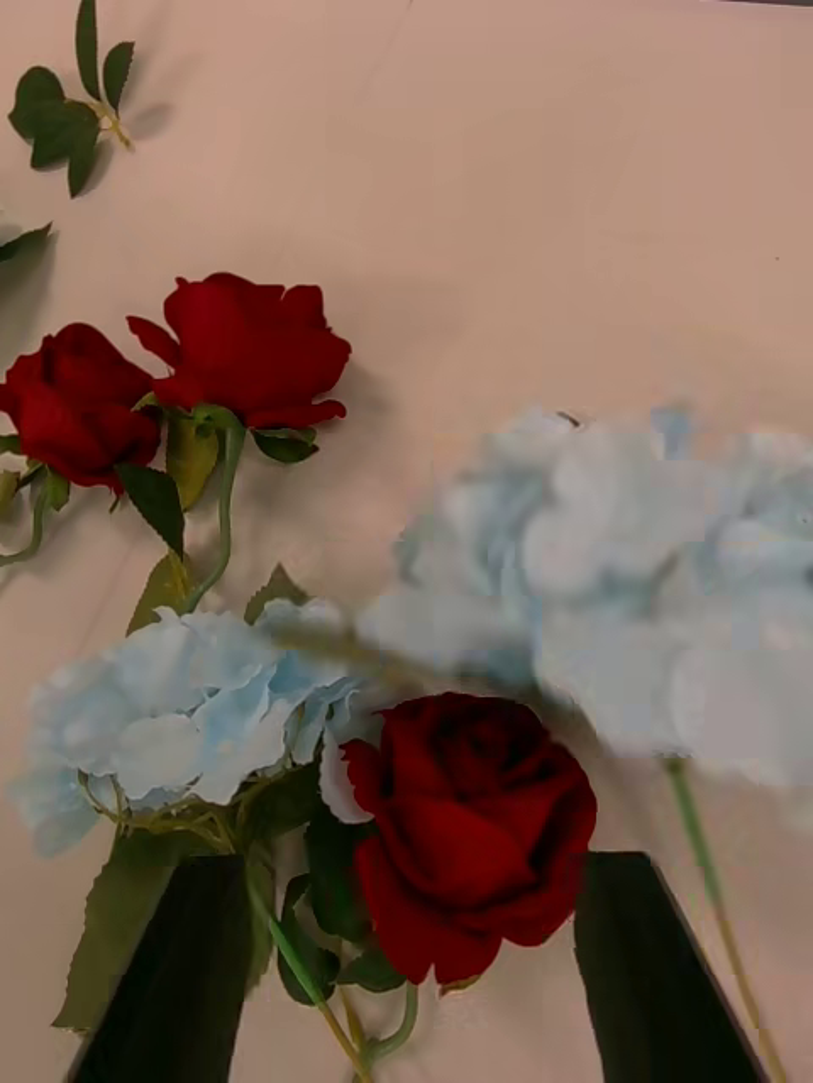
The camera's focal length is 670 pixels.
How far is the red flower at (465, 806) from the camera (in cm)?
20.2
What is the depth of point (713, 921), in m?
0.220
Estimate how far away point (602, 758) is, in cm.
24.2
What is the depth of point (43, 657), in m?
0.362
